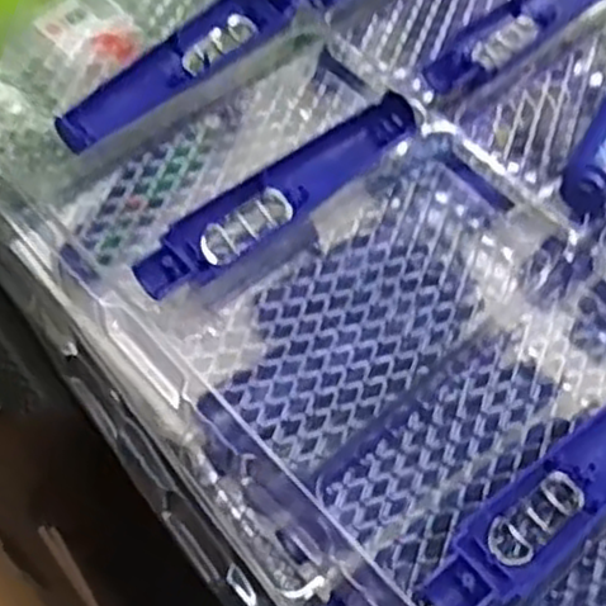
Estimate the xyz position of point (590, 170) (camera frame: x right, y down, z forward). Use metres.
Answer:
(0.152, -0.069, 0.494)

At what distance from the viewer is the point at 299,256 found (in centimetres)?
48.9

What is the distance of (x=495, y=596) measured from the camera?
0.393 meters

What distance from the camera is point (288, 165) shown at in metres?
0.501

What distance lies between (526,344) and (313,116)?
181mm

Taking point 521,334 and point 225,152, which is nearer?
point 521,334

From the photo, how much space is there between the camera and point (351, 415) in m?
0.449

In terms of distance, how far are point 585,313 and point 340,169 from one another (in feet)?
0.498

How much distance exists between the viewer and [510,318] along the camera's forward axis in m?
0.480

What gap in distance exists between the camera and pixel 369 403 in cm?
45.3

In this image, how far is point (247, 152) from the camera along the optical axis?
536 millimetres

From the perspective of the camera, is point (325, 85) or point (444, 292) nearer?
point (444, 292)

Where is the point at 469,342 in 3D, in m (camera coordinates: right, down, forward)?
(0.086, 0.021, 0.471)

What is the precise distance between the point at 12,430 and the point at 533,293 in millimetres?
610

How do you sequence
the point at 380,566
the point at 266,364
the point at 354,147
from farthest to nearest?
the point at 354,147, the point at 266,364, the point at 380,566

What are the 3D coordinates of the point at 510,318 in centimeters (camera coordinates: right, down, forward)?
(10.8, 0.9, 48.0)

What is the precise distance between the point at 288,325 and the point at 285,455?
0.070 meters

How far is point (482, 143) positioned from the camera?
53.7 centimetres

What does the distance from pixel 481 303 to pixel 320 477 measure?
5.06 inches

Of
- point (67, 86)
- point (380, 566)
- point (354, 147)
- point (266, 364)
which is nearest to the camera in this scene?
point (380, 566)

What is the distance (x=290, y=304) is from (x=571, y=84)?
0.228 meters

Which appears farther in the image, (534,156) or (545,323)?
(534,156)

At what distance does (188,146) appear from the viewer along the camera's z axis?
0.526 meters
